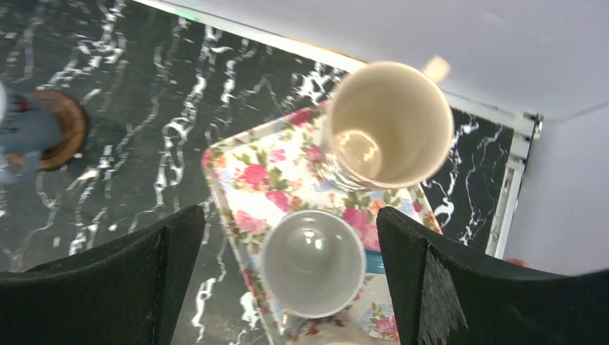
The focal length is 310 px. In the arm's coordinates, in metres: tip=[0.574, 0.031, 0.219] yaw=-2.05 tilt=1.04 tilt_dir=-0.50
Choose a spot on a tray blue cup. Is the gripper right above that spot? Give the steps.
Tray blue cup: at (312, 262)
Spot straight below the gripper: (288, 218)
Offset right in the picture ≈ 0.026 m
Offset up in the picture ≈ -0.044 m
Picture right, in the arm's axes = (cos(yaw), sin(yaw)) = (cos(-2.05), sin(-2.05)) = (-0.461, -0.887)
Picture up, in the arm's axes = (-sin(yaw), cos(yaw)) = (0.887, -0.461)
Move = offset right * picture right + offset up * picture up = 0.026 * (-0.461, -0.887) + (-0.044) * (0.887, -0.461) = (-0.051, -0.003) m
Goal = tip + move = (0.574, 0.031) + (-0.051, -0.003) = (0.523, 0.028) m
Length of the move = sqrt((-0.051)^2 + (-0.003)^2) = 0.051 m
Lined up (within 0.02 m)? 0.051 >= 0.02, so no
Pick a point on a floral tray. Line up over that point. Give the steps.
Floral tray: at (240, 180)
Spot straight below the gripper: (288, 218)
Offset right in the picture ≈ -0.053 m
Offset up in the picture ≈ 0.045 m
Picture right, in the arm's axes = (cos(yaw), sin(yaw)) = (cos(-2.05), sin(-2.05)) = (-0.461, -0.887)
Picture up, in the arm's axes = (-sin(yaw), cos(yaw)) = (0.887, -0.461)
Move = offset right * picture right + offset up * picture up = -0.053 * (-0.461, -0.887) + 0.045 * (0.887, -0.461) = (0.064, 0.026) m
Goal = tip + move = (0.574, 0.031) + (0.064, 0.026) = (0.638, 0.057) m
Length of the move = sqrt(0.064^2 + 0.026^2) = 0.069 m
Lined up to begin with (within 0.02 m)? 0.069 >= 0.02, so no
